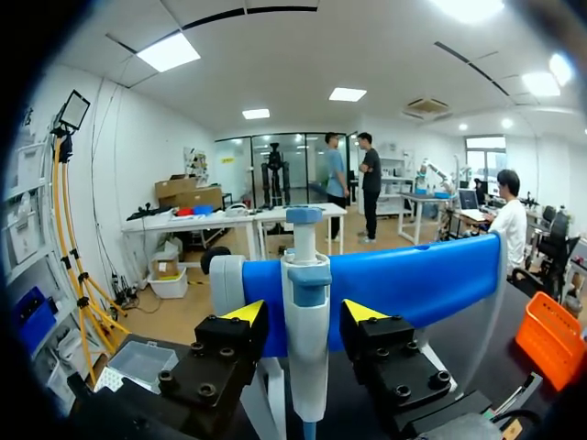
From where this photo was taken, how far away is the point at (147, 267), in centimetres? 199 centimetres
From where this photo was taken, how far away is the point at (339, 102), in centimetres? 338 centimetres
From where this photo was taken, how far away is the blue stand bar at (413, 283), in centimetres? 12 centimetres
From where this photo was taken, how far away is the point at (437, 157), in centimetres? 418 centimetres
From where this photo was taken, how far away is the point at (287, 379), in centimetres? 26 centimetres
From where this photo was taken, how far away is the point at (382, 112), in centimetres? 369 centimetres
